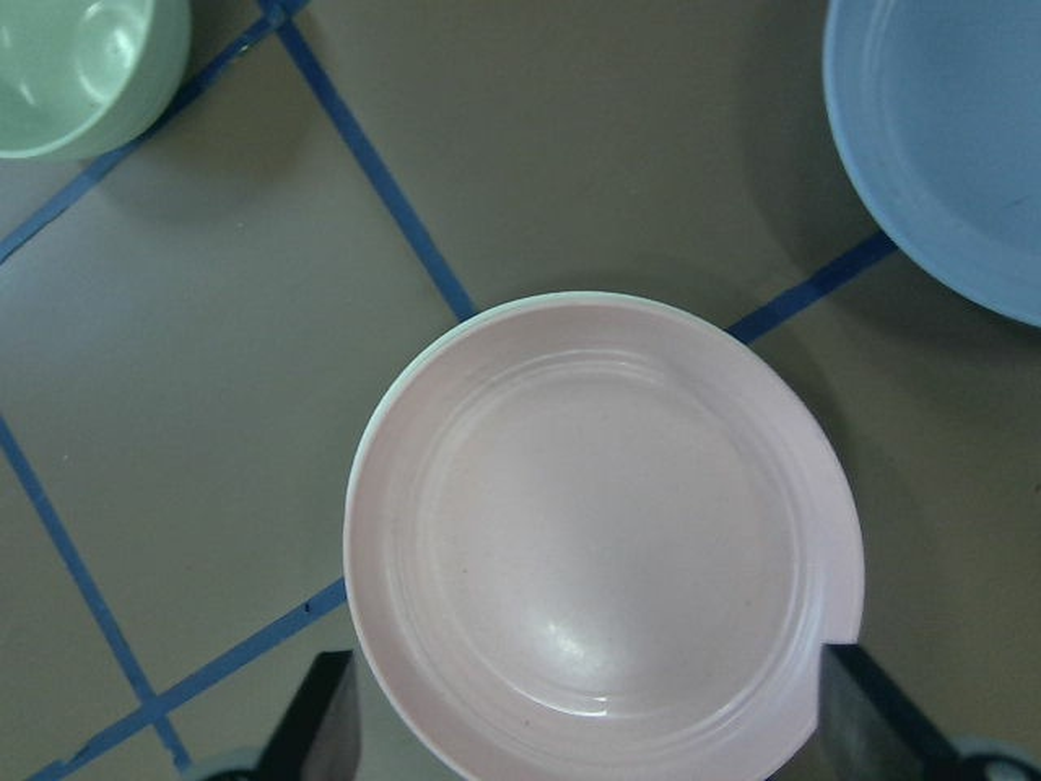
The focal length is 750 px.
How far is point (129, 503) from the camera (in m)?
0.373
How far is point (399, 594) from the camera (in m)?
0.324
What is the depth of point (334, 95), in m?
0.347
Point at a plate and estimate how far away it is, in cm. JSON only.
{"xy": [605, 557], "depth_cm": 31.7}
